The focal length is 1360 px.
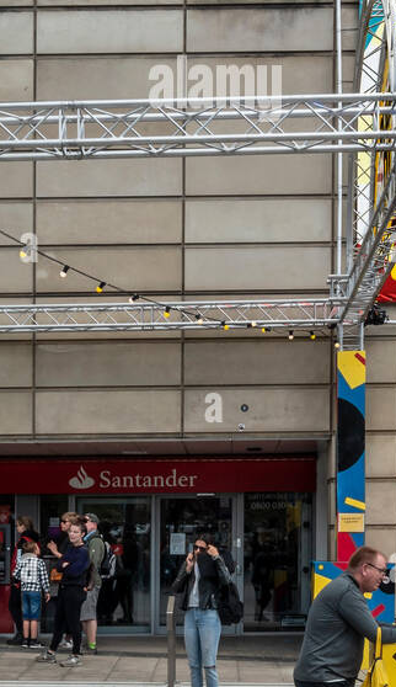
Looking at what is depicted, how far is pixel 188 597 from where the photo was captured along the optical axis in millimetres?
11348

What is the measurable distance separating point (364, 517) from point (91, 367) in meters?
3.78

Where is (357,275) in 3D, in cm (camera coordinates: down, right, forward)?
(-68, 159, 1363)

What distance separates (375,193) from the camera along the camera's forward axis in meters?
12.8

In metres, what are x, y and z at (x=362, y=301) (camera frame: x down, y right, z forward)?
(-0.46, 1.77, 14.75)

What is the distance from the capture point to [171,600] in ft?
37.8

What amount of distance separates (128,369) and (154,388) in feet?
1.28

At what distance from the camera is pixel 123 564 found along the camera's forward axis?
747 inches

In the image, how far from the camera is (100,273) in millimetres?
16819

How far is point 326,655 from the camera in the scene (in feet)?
26.3

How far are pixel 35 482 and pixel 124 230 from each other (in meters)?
3.90

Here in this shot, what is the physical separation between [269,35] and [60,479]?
655 centimetres

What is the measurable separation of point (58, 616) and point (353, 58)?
7.42m

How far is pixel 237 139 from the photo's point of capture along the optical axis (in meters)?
11.5

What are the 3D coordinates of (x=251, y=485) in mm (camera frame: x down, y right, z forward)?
(1870, 717, 18595)

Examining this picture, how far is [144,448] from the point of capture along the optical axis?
1827cm

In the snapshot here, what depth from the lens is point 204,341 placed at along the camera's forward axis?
16890 mm

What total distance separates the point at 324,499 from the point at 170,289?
3.47 m
